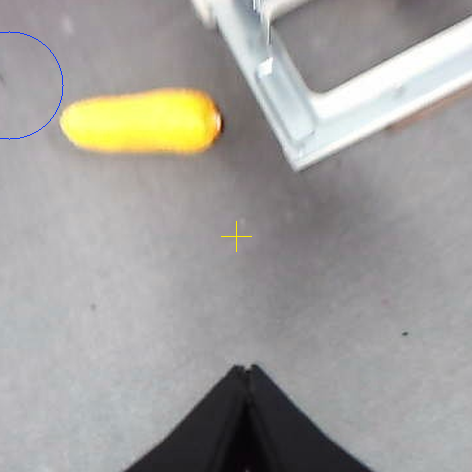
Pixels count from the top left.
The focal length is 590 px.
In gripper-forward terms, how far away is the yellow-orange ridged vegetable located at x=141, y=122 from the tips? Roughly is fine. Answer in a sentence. Along the gripper's pointing direction, the yellow-orange ridged vegetable located at x=141, y=122 lies ahead of the fingertips by 36 cm.
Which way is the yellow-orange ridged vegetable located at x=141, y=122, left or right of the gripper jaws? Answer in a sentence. From the hand's current position, the yellow-orange ridged vegetable located at x=141, y=122 is to the left.
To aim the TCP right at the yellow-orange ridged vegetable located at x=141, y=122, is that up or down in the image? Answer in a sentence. In image space, the end effector points at the yellow-orange ridged vegetable located at x=141, y=122 after moving up.
